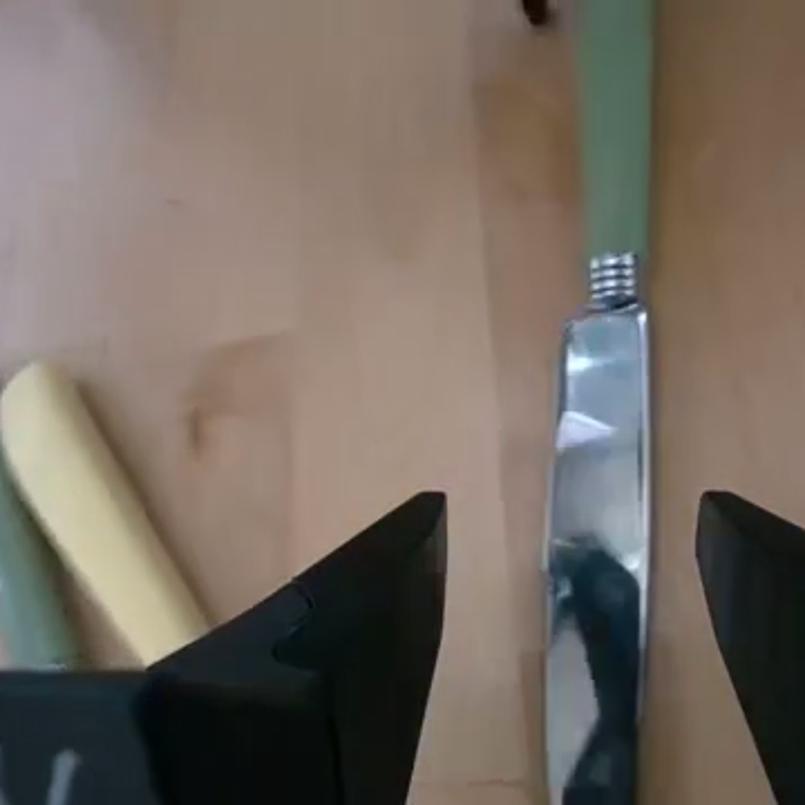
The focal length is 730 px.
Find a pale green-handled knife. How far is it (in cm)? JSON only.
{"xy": [600, 495], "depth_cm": 12.0}
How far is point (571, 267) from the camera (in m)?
0.14
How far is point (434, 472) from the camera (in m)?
0.13
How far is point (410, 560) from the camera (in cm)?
8.1
